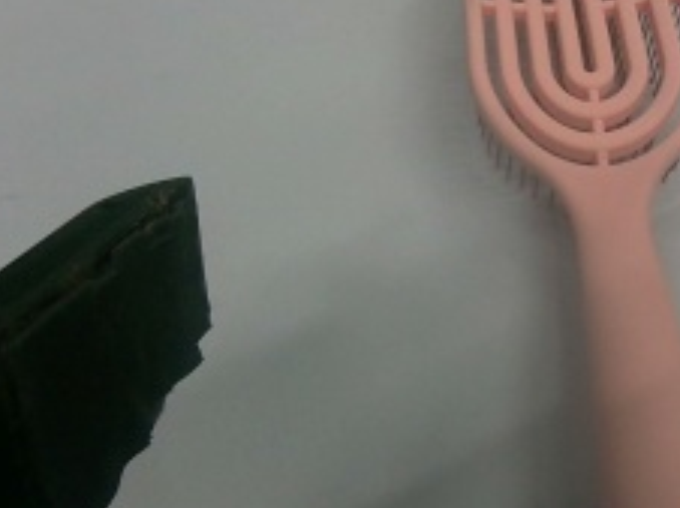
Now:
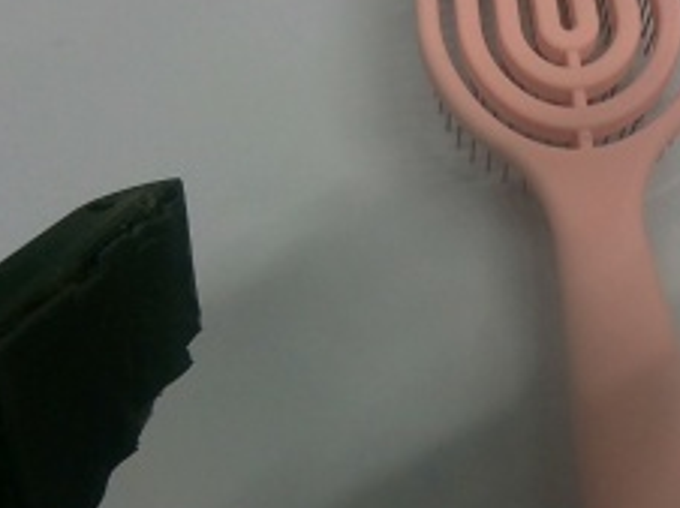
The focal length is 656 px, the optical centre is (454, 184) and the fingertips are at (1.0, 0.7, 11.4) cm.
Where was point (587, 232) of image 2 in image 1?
[604, 233]
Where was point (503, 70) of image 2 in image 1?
[537, 102]
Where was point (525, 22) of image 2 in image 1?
[554, 65]
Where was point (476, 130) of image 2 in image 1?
[513, 149]
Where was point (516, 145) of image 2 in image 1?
[545, 162]
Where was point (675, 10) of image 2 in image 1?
[678, 60]
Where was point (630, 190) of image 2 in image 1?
[640, 201]
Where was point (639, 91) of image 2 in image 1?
[647, 121]
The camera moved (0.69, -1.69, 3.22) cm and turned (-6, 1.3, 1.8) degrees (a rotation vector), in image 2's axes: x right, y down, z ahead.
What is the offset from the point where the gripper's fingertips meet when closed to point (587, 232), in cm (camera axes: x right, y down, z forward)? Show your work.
In image 1: (604, 233)
Lens distortion: small
Without the rotation = (604, 233) rotated by (6, -1.3, -1.8) degrees = (589, 160)
Disparity in y = 160 - 232 = -72 px
Pixels from centre = 160 - 184 = -24 px
Depth = (focal length × move down - pixels from centre × move ahead) / disparity = (656 × (-1.69) - (-24) × 3.22) / (-72) = (-1108.64 - (-77.28)) / (-72) = -1031.36 / (-72) = 14.3 cm
Right of the camera = (x - centre x) × depth / focal length = (587 - 454) × 14.3 / 656 = 2.9 cm
Down from the camera = (y - centre y) × depth / focal length = (232 - 184) × 14.3 / 656 = 1.0 cm
From the fingertips = (right, down, depth) - fingertips = (2.9, 1.0, 14.3) - (1.0, 0.7, 11.4) = (1.9, 0.3, 2.9) cm
Between the fingers? no
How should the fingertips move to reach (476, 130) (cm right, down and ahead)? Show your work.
In image 1: (513, 149)
Lens distortion: small
Without the rotation = (513, 149) rotated by (6, -1.3, -1.8) degrees = (496, 78)
Disparity in y = 78 - 130 = -52 px
Pixels from centre = 78 - 184 = -106 px
Depth = (focal length × move down - pixels from centre × move ahead) / disparity = (656 × (-1.69) - (-106) × 3.22) / (-52) = (-1108.64 - (-341.32)) / (-52) = -767.32 / (-52) = 14.8 cm
Right of the camera = (x - centre x) × depth / focal length = (476 - 454) × 14.8 / 656 = 0.5 cm
Down from the camera = (y - centre y) × depth / focal length = (130 - 184) × 14.8 / 656 = -1.2 cm
From the fingertips = (right, down, depth) - fingertips = (0.5, -1.2, 14.8) - (1.0, 0.7, 11.4) = (-0.5, -1.9, 3.4) cm
Between the fingers? no
